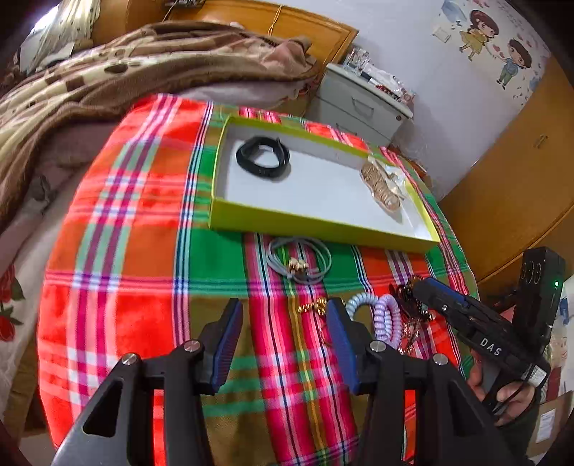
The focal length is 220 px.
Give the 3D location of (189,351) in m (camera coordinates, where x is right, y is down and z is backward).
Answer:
(-0.036, 0.040, -0.072)

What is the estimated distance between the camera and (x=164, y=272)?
13.7 cm

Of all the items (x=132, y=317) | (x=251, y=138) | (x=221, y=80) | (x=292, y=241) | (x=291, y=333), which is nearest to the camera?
(x=132, y=317)

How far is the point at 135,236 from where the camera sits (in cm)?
14.2

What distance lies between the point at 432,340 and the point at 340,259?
0.150 metres

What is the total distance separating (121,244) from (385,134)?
0.966 meters

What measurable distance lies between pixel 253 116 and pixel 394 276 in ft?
0.986

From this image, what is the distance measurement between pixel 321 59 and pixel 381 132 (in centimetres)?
58.4

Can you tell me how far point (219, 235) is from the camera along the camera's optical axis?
17.2 cm

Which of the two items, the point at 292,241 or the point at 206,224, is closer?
the point at 206,224

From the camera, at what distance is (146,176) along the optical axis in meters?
0.173

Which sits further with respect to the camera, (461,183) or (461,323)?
(461,183)

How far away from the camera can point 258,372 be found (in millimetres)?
128

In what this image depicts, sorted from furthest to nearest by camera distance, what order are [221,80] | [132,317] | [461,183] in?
[461,183], [221,80], [132,317]

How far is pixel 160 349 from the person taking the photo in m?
0.111

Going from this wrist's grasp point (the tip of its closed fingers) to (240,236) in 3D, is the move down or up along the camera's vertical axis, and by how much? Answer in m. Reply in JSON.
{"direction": "up", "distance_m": 0.043}

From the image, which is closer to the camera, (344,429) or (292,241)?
(344,429)

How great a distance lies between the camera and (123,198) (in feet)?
0.501

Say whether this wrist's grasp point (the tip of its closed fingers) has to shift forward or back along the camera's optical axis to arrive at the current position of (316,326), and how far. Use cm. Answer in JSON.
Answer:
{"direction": "forward", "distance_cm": 3.0}

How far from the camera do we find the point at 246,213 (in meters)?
0.161

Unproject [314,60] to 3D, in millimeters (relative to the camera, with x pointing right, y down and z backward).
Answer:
(135, -814, -699)

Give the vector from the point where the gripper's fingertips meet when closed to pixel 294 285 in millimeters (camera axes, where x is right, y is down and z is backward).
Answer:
(8, -4, -42)

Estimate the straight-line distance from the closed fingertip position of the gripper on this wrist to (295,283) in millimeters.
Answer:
45

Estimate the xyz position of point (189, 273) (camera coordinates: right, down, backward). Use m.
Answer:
(-0.067, 0.019, -0.145)

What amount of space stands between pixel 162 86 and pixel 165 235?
37.7 cm

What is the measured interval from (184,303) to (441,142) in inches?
59.12

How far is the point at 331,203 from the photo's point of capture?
0.240 meters
